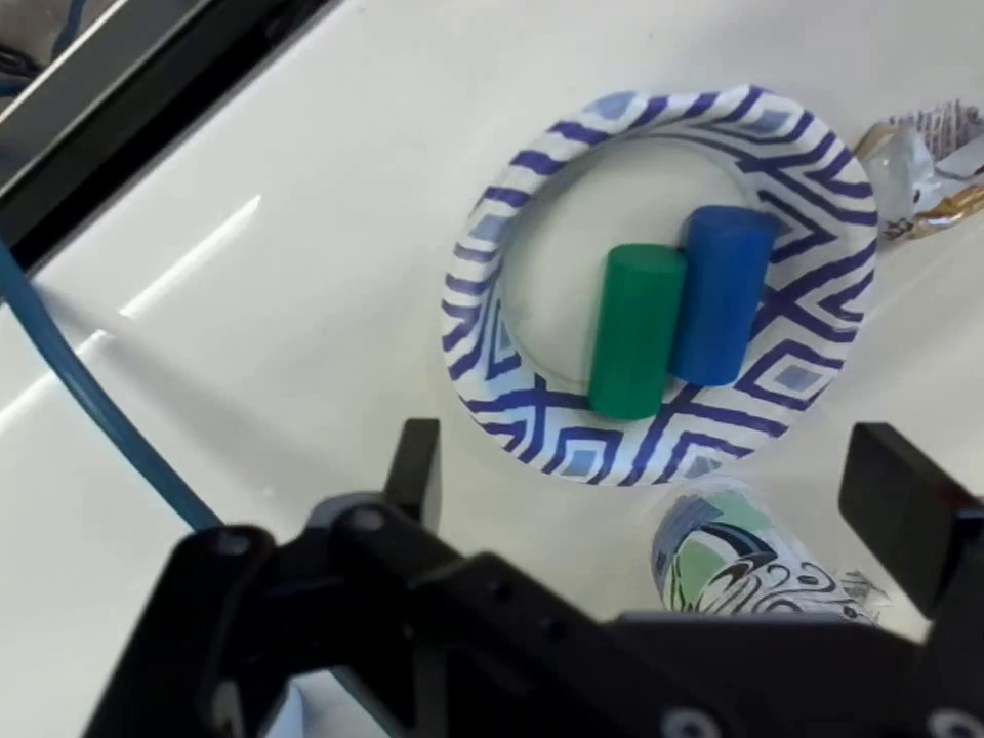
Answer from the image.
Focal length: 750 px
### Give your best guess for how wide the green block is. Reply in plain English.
Roughly 1.1 inches.

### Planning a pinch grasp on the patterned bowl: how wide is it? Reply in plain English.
My estimate is 5.9 inches.

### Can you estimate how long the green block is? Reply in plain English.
About 2.6 inches, I think.

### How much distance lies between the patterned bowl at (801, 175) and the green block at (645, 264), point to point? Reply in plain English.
approx 2.2 inches

